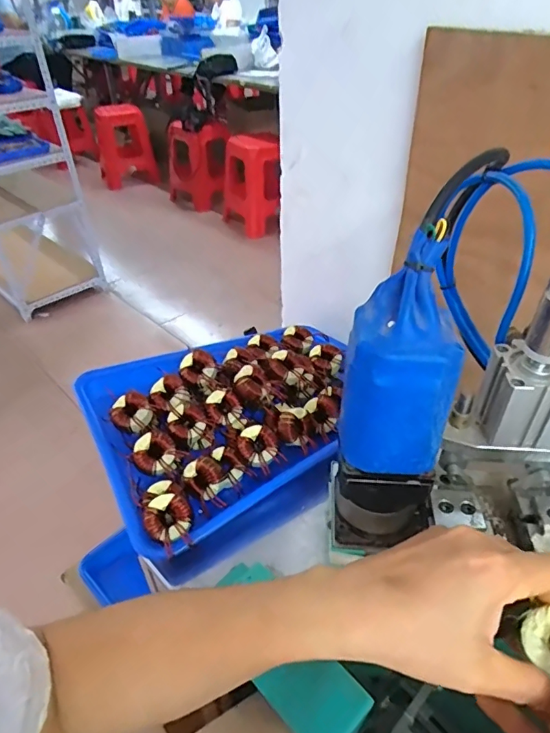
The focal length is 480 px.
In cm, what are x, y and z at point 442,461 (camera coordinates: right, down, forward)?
(12.8, 7.3, 37.0)

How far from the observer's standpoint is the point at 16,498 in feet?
5.534

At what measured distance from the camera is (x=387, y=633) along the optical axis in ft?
0.806

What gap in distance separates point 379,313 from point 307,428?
0.248 metres

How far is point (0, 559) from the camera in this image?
66.12 inches

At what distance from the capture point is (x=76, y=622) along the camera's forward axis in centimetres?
32.5

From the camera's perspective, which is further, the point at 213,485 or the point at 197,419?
the point at 197,419

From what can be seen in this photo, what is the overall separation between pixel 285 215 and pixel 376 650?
21.24 inches

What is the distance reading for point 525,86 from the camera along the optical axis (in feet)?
1.185

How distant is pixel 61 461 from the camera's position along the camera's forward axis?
1.704 metres

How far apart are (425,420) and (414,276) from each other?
0.082 m

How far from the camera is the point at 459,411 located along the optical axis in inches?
13.18

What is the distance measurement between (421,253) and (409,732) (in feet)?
2.453

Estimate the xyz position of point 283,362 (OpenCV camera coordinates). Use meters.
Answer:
(0.009, -0.004, 0.536)

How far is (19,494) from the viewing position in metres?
1.694

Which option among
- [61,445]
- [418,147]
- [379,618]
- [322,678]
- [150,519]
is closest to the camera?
[379,618]

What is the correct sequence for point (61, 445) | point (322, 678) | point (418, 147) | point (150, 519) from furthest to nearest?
point (61, 445), point (322, 678), point (418, 147), point (150, 519)

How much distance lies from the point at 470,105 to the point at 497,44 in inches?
1.70

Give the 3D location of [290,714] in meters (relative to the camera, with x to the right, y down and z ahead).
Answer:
(0.016, 0.359, 0.498)

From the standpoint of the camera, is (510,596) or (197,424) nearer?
(510,596)

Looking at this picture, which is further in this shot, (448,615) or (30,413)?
(30,413)

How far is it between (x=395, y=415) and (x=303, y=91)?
430 mm

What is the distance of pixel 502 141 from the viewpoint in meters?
0.388
